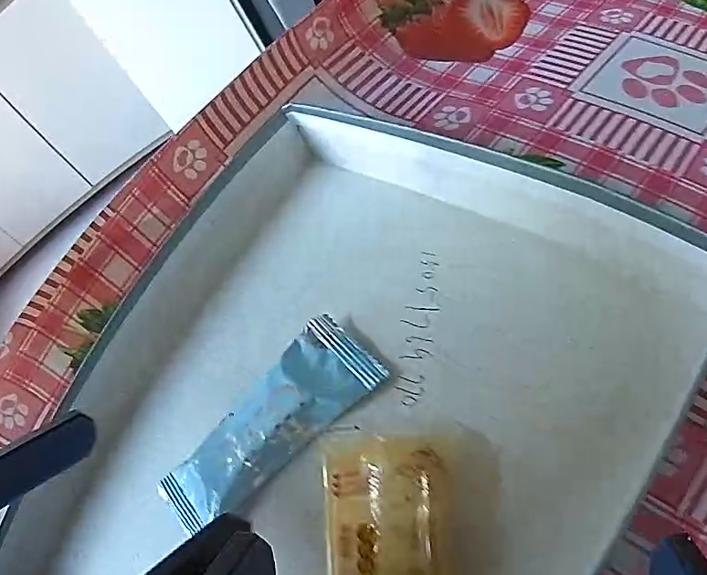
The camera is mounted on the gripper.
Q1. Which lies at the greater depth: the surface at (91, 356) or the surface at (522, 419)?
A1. The surface at (91, 356).

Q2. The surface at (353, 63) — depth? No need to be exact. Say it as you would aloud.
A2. Twenty-nine centimetres.

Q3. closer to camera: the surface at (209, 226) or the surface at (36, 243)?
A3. The surface at (209, 226).

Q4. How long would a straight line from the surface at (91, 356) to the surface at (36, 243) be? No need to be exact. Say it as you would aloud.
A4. One hundred forty-seven centimetres.

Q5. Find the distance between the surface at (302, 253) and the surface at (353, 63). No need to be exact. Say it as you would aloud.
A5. Twelve centimetres.

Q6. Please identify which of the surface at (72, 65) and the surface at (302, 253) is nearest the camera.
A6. The surface at (302, 253).

